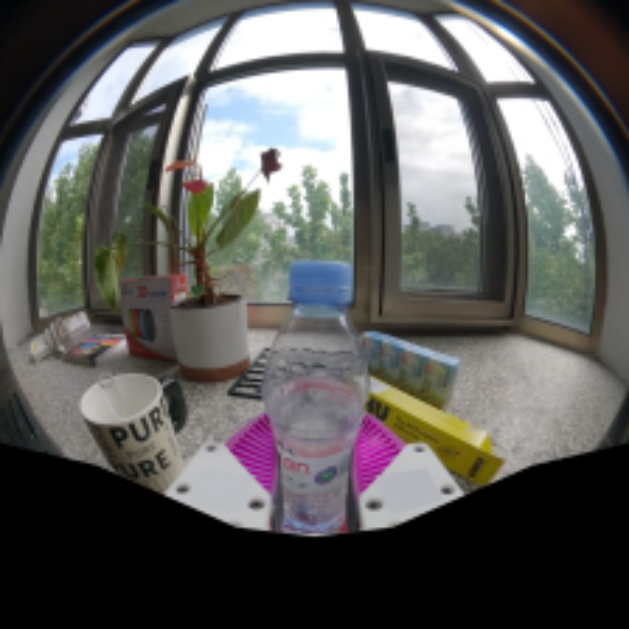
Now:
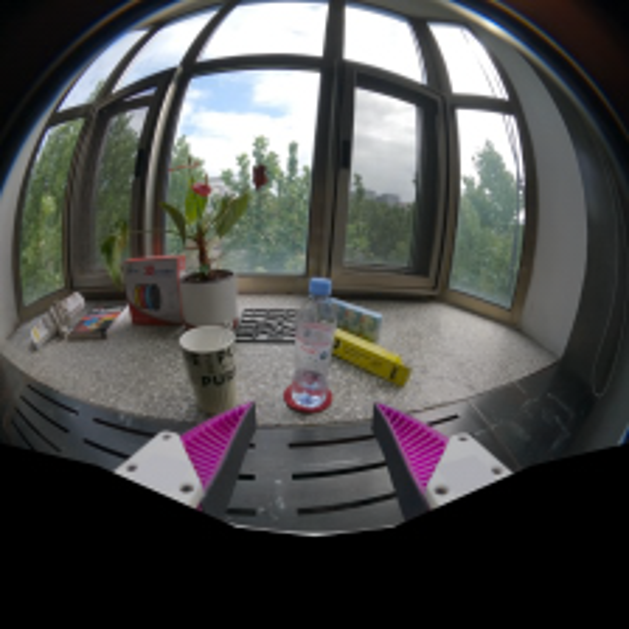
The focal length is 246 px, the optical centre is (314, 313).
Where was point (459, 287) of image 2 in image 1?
[534, 313]
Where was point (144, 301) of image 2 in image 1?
[138, 329]
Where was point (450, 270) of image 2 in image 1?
[526, 293]
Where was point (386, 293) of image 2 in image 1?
[454, 326]
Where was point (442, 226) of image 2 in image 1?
[513, 236]
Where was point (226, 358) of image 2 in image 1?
[131, 439]
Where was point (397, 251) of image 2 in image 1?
[465, 271]
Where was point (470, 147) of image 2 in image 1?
[522, 140]
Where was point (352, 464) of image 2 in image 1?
out of view
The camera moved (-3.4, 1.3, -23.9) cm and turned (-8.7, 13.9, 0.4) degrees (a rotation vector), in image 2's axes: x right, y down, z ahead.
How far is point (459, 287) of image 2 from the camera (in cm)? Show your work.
Match in image 1: (534, 313)
Lens distortion: too large to triangulate
Estimated depth ≈ 109.5 cm
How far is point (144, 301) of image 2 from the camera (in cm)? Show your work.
Match in image 1: (138, 329)
Lens distortion: too large to triangulate
Estimated depth ≈ 63.3 cm
